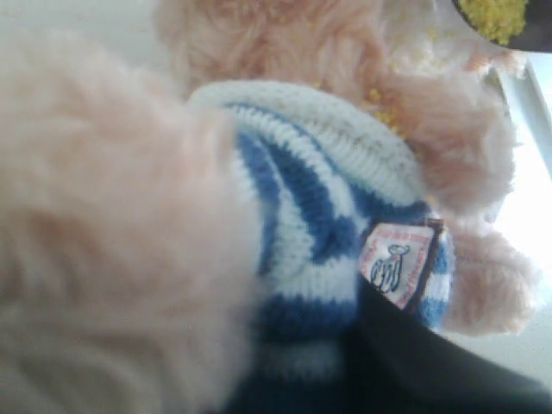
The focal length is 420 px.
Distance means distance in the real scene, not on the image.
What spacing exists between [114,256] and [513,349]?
1.348 ft

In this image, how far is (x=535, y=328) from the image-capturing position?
0.400 meters

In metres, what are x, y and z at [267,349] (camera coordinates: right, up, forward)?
(-0.001, -0.028, 0.074)

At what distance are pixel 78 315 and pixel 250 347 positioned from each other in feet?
0.092

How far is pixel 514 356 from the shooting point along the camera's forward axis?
0.377 meters

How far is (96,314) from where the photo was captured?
0.065 meters

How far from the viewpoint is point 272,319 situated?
0.073m

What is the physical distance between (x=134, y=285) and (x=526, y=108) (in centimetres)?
46.5

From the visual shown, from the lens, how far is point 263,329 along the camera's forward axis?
2.90 inches

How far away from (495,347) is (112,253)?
1.265 feet

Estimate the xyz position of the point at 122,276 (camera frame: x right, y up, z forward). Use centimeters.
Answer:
(-2.4, -1.4, 6.7)

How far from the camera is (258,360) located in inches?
2.90

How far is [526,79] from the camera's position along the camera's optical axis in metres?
0.433

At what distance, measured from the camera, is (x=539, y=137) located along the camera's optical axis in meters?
0.439

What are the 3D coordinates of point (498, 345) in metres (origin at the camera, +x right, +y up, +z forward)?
(0.191, -0.134, 0.365)

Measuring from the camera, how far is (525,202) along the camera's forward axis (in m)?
0.415
